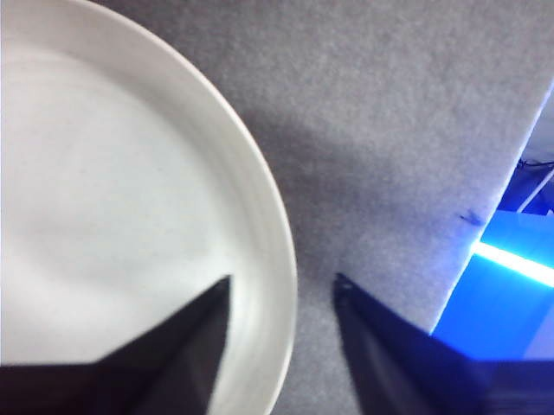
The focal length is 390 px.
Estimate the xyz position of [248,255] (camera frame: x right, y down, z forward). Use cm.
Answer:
(-1.4, 1.8, 14.8)

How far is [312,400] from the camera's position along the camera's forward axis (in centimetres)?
16.6

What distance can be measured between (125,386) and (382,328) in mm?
57

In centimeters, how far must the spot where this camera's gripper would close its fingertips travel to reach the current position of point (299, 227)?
3.1

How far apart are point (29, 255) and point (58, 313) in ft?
0.085

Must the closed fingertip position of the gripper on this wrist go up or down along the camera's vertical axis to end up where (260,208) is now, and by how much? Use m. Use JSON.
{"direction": "up", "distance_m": 0.027}

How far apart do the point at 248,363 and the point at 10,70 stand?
14.0 cm

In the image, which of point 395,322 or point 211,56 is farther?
point 211,56

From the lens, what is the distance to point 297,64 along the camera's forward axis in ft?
0.485

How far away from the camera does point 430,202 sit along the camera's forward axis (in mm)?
151

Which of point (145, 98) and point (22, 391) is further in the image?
point (145, 98)

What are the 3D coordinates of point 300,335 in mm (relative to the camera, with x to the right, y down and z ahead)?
(7, 53, 163)

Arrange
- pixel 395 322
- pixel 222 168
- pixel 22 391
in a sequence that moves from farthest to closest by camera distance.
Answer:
pixel 222 168 > pixel 395 322 > pixel 22 391

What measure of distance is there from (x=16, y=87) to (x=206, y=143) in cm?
7.5

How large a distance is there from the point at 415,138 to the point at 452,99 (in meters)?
0.019

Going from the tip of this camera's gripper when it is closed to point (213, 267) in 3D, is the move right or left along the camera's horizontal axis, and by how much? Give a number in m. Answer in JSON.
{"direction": "left", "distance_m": 0.028}

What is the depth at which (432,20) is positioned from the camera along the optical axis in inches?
5.63

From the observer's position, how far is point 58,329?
0.161 meters

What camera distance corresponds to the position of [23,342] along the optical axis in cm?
16.1

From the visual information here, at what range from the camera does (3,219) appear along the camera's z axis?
155 millimetres

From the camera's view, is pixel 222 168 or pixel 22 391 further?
pixel 222 168

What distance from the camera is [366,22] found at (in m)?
0.145

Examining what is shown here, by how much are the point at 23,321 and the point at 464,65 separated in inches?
7.80

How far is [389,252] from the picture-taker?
0.155m

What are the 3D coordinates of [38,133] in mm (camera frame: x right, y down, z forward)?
(-93, -28, 150)

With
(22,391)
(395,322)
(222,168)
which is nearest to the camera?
(22,391)

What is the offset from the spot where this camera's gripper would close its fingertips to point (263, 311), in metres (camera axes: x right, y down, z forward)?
(-0.008, 0.012, 0.015)
